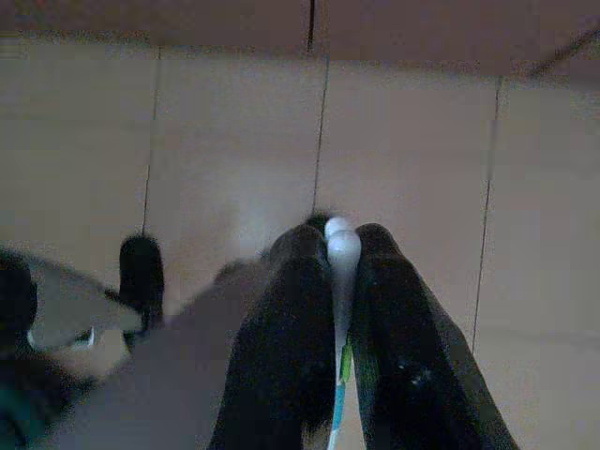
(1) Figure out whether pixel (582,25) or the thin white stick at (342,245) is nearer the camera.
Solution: the thin white stick at (342,245)
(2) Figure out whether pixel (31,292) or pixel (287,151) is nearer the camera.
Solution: pixel (31,292)
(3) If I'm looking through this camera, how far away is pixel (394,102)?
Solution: 64.2 cm
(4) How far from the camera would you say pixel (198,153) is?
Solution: 65.2 cm
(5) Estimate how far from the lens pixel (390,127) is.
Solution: 64.4 cm
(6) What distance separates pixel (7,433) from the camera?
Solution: 56.5 cm
